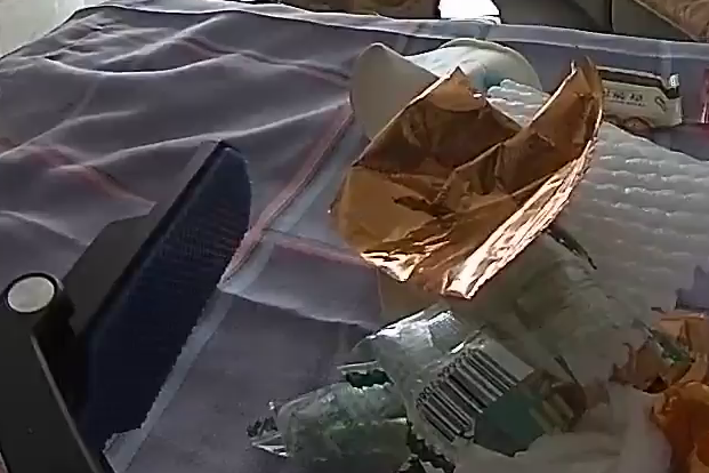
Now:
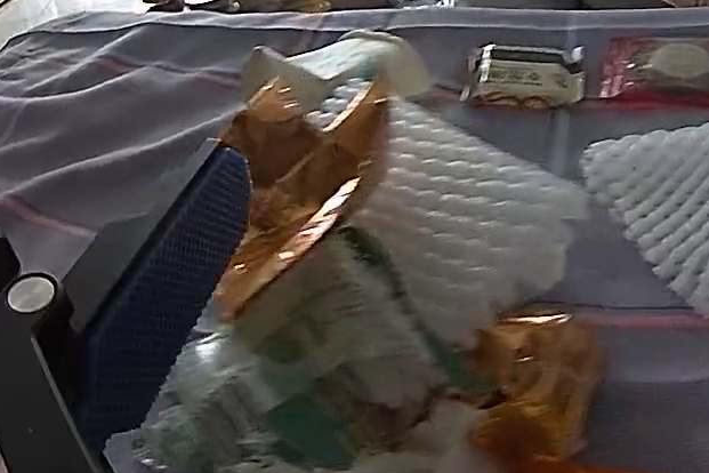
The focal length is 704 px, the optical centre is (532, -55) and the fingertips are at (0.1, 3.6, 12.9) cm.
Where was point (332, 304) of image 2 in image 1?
[544, 288]
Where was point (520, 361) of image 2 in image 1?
[674, 352]
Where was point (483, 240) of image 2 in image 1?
[671, 229]
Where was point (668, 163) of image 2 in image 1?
out of view
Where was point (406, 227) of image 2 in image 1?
[596, 213]
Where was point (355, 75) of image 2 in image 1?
[477, 79]
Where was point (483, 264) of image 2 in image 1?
[673, 250]
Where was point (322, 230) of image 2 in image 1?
[549, 213]
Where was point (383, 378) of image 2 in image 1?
[583, 360]
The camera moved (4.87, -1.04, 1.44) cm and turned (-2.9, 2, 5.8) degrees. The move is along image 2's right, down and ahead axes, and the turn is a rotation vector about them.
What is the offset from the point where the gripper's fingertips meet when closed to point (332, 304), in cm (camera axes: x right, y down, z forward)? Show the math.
Match in image 1: (544, 288)
Lens distortion: too large to triangulate
Depth by eye ≈ 13.5 cm
Right of the camera ≈ -4.4 cm
Down from the camera ≈ 7.8 cm
From the fingertips = (right, down, depth) - fingertips = (-4.4, 7.8, 13.5) - (0.1, 3.6, 12.9) = (-4.5, 4.2, 0.6) cm
Is that point where the fingertips would close? no
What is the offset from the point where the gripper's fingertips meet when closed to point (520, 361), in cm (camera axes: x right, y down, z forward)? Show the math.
Match in image 1: (674, 352)
Lens distortion: too large to triangulate
Depth by eye ≈ 16.3 cm
Right of the camera ≈ -0.3 cm
Down from the camera ≈ 11.0 cm
From the fingertips = (right, down, depth) - fingertips = (-0.3, 11.0, 16.3) - (0.1, 3.6, 12.9) = (-0.4, 7.4, 3.4) cm
Is that point where the fingertips would close? no
